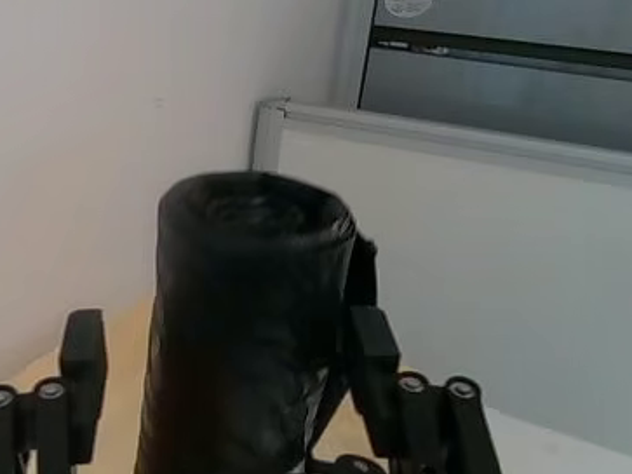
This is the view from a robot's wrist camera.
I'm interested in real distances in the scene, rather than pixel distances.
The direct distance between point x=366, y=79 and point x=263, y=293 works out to 98 centimeters.
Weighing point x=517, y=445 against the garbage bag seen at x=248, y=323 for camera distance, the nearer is the garbage bag seen at x=248, y=323.
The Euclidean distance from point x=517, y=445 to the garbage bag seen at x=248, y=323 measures 60 centimeters.
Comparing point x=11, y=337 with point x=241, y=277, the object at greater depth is point x=11, y=337.
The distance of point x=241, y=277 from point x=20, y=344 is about 41 centimeters.
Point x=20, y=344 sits 50 centimeters from the camera.
